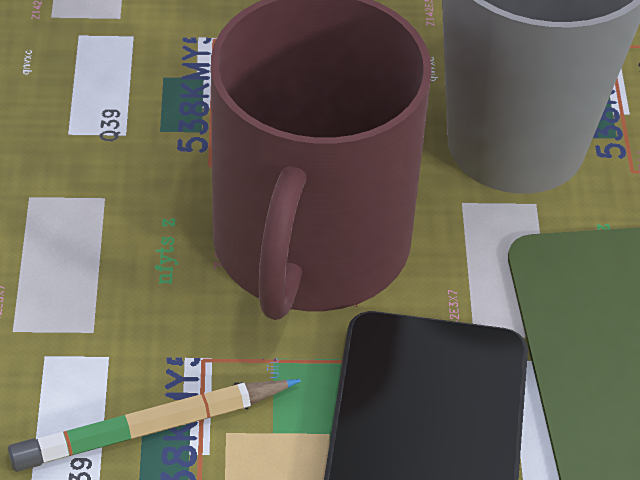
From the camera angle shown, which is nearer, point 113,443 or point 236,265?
point 113,443

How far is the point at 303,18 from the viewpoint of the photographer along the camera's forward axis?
70.6 centimetres

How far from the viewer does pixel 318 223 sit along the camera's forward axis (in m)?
0.678

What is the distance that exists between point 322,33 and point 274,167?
0.261 ft

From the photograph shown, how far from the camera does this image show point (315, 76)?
731 mm

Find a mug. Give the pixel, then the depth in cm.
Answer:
[313, 179], 65.9 cm

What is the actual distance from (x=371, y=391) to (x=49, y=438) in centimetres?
12.4

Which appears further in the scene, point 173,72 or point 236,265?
point 173,72

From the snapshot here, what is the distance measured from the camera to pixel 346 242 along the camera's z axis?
0.689m

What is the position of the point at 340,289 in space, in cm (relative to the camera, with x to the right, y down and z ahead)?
(0.8, 2.0, 71.1)

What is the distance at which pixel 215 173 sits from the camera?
700mm

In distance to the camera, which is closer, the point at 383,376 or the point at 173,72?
the point at 383,376

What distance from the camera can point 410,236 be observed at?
730 mm

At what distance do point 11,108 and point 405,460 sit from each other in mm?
253

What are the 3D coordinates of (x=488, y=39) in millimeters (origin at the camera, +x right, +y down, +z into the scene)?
(66, -79, 693)

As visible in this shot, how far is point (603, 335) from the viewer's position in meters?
0.714

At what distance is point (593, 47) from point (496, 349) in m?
0.124

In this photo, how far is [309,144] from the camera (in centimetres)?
64.5
